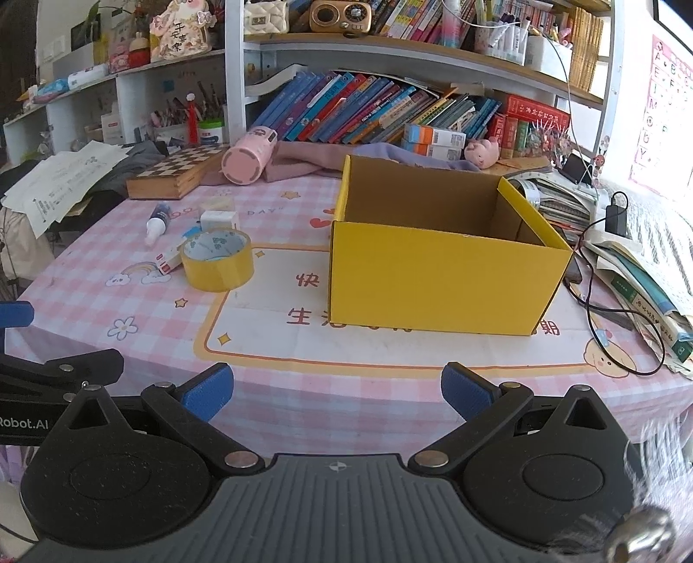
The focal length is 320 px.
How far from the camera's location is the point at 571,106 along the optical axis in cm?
71.4

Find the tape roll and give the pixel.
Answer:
[216,259]

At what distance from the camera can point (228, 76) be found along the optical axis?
597mm

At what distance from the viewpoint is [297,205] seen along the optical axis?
1.804 feet

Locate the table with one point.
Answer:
(143,346)

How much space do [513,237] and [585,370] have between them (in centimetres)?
19.6

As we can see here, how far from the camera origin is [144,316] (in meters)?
0.32

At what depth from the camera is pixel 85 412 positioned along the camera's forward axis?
2.48 inches

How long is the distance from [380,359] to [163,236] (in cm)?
38.6

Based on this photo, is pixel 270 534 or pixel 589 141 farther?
pixel 589 141

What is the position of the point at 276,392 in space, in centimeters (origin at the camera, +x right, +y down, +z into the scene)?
(-5.2, 9.1, 27.3)

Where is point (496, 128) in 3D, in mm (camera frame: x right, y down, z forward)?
(411, -411, 681)

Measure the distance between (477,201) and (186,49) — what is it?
0.72 metres

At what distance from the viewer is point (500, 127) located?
68.2 cm

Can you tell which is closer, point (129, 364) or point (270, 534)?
point (270, 534)

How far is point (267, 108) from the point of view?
0.72 meters

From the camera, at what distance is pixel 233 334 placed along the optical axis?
0.32m

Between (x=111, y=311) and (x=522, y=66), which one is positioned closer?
(x=111, y=311)

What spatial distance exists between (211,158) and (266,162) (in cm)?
14.2
